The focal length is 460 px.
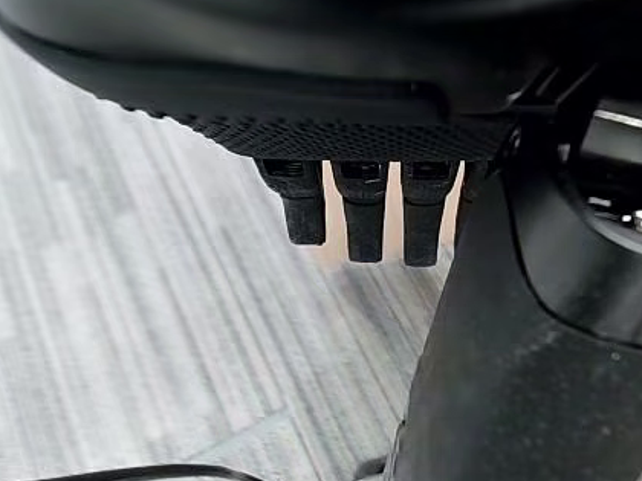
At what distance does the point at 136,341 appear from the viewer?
0.630 metres

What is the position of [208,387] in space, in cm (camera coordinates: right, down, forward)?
(-13.1, 17.7, 60.0)

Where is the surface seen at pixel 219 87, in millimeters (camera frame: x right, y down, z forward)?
(-12, -18, 59)

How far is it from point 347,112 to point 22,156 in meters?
0.815

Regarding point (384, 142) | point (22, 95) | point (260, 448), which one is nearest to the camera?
point (384, 142)

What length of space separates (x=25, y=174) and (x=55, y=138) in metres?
0.065

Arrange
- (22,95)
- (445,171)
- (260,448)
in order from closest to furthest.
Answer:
1. (445,171)
2. (260,448)
3. (22,95)

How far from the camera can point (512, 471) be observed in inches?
2.46

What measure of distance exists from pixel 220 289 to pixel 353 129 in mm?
583

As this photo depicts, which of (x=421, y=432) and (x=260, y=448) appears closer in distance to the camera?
(x=421, y=432)

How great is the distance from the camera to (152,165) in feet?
2.347

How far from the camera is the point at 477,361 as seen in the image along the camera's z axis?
61mm

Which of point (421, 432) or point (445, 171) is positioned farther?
point (445, 171)

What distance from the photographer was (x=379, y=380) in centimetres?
57.2

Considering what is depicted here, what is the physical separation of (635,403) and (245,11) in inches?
2.52

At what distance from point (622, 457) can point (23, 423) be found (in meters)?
0.700

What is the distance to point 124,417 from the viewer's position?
601 mm

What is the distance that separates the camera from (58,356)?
2.094 ft

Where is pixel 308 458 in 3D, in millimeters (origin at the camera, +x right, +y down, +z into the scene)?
(-13, 257, 563)

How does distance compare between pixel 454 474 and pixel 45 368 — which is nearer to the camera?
pixel 454 474

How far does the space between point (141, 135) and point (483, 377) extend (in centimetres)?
74.9

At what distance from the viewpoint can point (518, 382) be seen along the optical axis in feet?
0.188

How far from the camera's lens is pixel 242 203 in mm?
672
